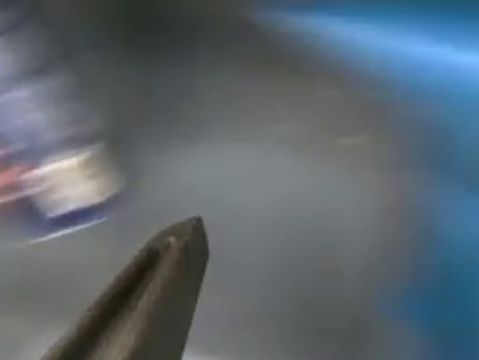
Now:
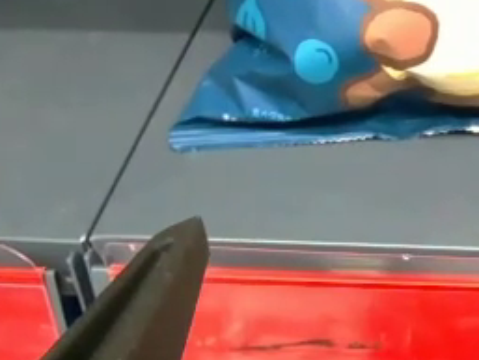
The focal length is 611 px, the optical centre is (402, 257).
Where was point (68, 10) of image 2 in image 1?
[225, 346]
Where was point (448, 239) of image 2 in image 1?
out of view
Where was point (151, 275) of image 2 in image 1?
on the gripper
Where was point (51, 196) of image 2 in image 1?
out of view
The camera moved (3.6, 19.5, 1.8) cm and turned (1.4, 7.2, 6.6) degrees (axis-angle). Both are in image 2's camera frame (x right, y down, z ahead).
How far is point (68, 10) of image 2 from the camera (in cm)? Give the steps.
In image 1: (225, 346)
Lens distortion: small
With the camera's turn undone = (225, 346) rotated by (-1.4, -7.2, -6.6) degrees = (150, 391)
Shift in y = 391 - 10 = 381 px
Pixels from centre = 391 - 257 = 134 px
Depth = (focal length × move down - pixels from centre × move ahead) / shift = (611 × 19.5 - 134 × 1.8) / 381 = (11914.5 - 241.2) / 381 = 11673.3 / 381 = 30.6 cm
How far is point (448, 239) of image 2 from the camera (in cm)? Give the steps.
In image 1: out of view, so can't triangulate
Depth ≈ 19.9 cm
